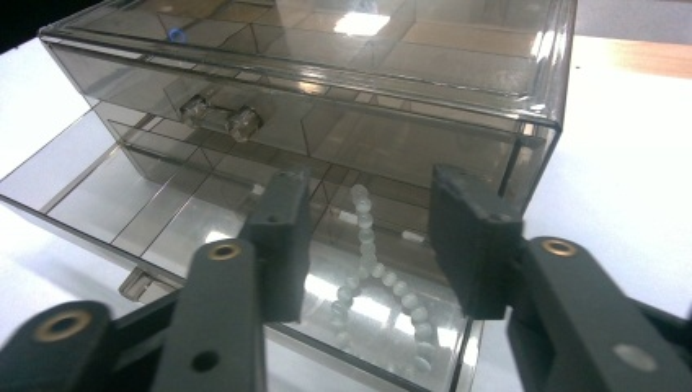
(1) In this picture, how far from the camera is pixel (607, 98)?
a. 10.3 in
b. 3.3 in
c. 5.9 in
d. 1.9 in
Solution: a
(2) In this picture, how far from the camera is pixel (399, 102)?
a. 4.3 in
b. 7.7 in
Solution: a
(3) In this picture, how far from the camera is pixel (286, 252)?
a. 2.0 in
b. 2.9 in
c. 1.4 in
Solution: b
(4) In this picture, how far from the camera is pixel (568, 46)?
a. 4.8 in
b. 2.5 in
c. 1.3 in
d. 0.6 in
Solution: a
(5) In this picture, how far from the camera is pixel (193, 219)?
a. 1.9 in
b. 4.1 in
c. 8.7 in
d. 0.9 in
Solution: c
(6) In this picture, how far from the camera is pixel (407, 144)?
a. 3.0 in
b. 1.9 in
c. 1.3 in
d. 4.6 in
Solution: d
